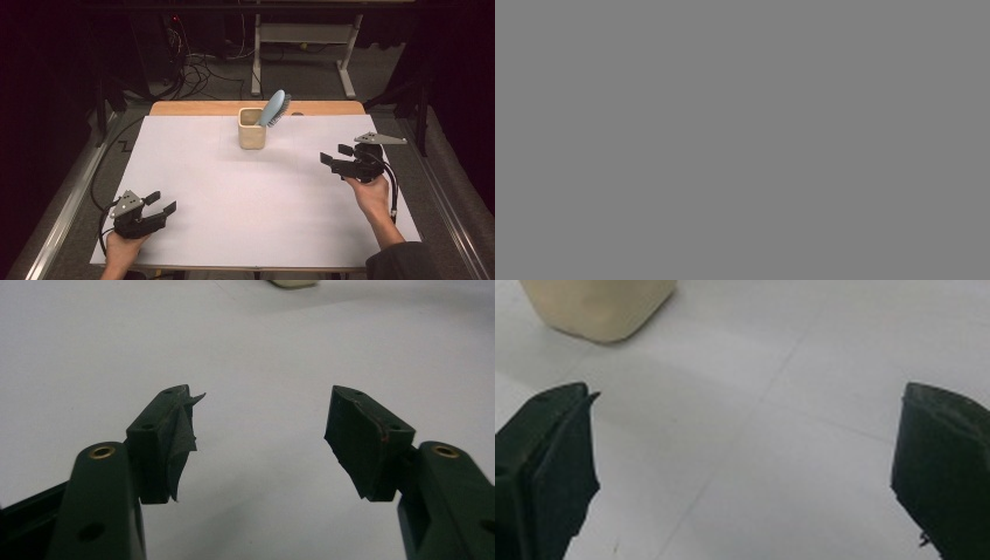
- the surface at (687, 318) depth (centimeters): 32.8
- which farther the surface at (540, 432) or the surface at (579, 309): surface at (579, 309)
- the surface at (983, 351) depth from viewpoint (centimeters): 28.5
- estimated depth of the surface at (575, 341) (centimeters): 32.5
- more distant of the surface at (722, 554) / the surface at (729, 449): surface at (729, 449)
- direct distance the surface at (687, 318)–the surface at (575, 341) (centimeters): 7.5
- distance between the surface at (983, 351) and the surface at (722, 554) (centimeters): 18.1
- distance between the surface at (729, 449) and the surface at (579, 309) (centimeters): 12.3
